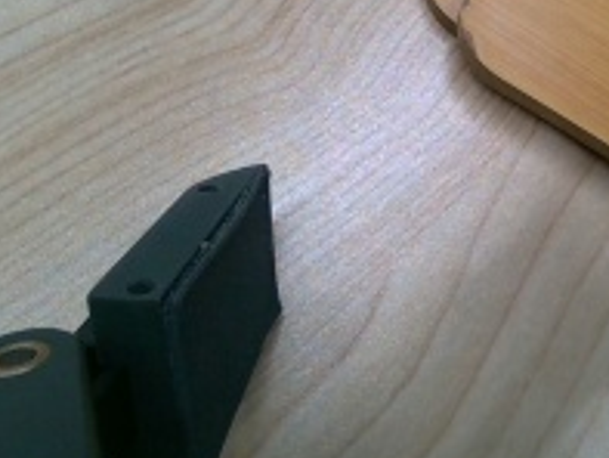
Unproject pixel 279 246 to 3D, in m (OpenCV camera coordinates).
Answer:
(-0.004, 0.003, 0.114)

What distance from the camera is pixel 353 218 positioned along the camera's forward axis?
11.5 cm

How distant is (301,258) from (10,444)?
62mm

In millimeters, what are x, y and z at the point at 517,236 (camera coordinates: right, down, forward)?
(37, 1, 114)

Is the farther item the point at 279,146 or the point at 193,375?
the point at 279,146

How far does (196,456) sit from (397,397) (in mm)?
44

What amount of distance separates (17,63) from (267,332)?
65 millimetres

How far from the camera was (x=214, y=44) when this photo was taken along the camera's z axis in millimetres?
126

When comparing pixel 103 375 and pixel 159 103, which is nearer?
pixel 103 375

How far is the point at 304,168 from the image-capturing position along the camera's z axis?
4.66 inches

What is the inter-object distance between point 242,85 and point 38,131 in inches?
1.35

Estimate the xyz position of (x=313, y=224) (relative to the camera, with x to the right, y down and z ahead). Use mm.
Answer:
(2, -1, 115)

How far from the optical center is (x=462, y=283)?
11.1cm

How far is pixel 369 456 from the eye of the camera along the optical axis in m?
0.104

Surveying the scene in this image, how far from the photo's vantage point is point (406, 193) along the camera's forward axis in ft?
0.383

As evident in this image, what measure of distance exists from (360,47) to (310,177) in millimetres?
28

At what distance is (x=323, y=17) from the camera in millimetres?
128

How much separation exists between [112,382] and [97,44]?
7.8cm

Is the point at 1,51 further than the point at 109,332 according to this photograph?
Yes

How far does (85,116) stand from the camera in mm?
122

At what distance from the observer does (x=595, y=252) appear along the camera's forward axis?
0.113 m
